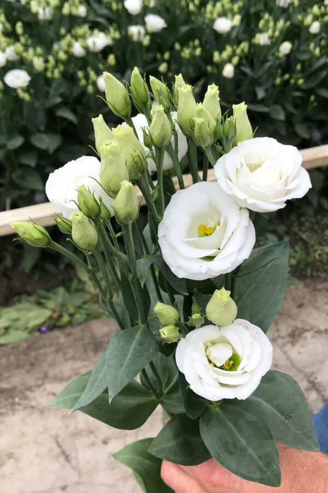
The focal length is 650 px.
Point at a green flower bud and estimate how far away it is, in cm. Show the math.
Pixel: (112, 167)
Opposite edges: (110, 141), (113, 193)
Size in the image = √((113 − 110)² + (193 − 141)²) = 52 px
Real size ≈ 3.3 cm
Depth = focal length × real size ÷ size in the image = 650 × 3.3 ÷ 52 = 41.2 cm
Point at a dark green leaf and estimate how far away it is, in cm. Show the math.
Pixel: (241, 443)
Opposite edges: (208, 409), (279, 483)
Size in the image = √((279 − 208)² + (483 − 409)²) = 103 px
Real size ≈ 7.7 cm
Depth = focal length × real size ÷ size in the image = 650 × 7.7 ÷ 103 = 48.6 cm
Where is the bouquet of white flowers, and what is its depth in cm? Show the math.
Pixel: (182, 282)
Opposite edges: (153, 78), (228, 469)
Size in the image = √((228 − 153)² + (469 − 78)²) = 398 px
Real size ≈ 28.6 cm
Depth = focal length × real size ÷ size in the image = 650 × 28.6 ÷ 398 = 46.7 cm
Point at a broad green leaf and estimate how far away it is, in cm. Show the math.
Pixel: (262, 284)
Opposite edges: (251, 322), (273, 244)
Size in the image = √((273 − 251)² + (322 − 244)²) = 81 px
Real size ≈ 6.9 cm
Depth = focal length × real size ÷ size in the image = 650 × 6.9 ÷ 81 = 55.4 cm
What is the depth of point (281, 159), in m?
0.440
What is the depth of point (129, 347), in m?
0.476
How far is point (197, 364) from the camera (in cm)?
43.8
